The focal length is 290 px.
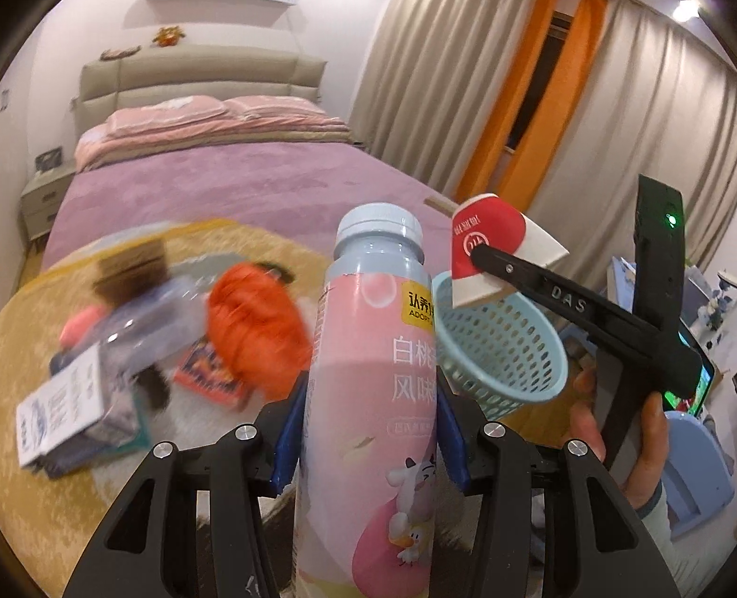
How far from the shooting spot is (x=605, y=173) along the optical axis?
3.757 feet

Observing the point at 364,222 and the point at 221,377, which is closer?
the point at 364,222

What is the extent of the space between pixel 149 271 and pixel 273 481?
23.8cm

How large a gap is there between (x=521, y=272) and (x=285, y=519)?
0.215 m

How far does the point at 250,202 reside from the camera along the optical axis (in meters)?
0.822

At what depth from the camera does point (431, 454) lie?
0.281 ft

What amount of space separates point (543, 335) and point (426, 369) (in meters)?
0.466

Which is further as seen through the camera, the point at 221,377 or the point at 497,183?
the point at 497,183

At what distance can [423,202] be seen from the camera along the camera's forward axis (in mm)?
1242

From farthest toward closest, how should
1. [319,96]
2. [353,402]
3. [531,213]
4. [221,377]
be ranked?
[319,96]
[531,213]
[221,377]
[353,402]

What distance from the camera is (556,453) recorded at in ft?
0.217

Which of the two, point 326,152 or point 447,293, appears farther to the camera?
point 326,152

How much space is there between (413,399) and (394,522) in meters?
0.041

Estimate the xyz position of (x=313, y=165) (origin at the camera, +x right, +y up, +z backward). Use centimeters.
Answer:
(-26.2, 63.8, -126.1)

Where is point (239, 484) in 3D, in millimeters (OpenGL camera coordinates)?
(-32, -45, -55)

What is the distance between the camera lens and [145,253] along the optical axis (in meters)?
0.207

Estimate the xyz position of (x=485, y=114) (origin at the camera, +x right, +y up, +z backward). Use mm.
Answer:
(781, 1246, -1548)

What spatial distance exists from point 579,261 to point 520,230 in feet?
5.744

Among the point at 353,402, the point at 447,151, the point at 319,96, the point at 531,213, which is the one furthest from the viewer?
the point at 319,96

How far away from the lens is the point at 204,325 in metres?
0.203

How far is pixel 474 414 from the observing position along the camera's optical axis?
88 millimetres

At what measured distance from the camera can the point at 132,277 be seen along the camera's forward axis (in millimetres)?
197

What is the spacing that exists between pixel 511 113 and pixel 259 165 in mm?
1555
